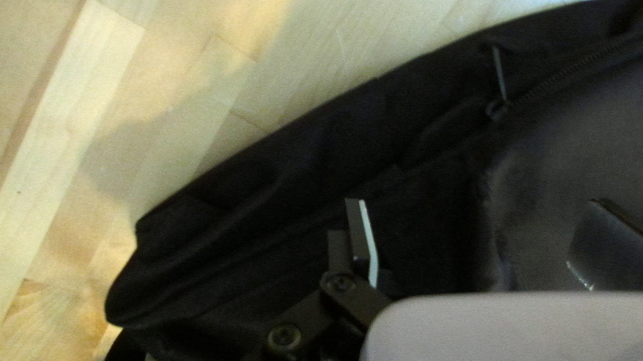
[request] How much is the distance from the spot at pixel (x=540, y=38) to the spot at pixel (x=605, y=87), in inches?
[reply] Straight line: 2.1 in.
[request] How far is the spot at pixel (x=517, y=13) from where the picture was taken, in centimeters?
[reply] The spot at pixel (x=517, y=13) sits about 26.0 cm away.
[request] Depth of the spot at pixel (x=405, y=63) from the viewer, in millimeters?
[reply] 248 mm.
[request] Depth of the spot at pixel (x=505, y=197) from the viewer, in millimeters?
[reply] 264 mm, roughly.
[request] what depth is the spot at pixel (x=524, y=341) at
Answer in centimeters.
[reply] 7.0 cm.
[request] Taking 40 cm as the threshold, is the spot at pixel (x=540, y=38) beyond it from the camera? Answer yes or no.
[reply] No.
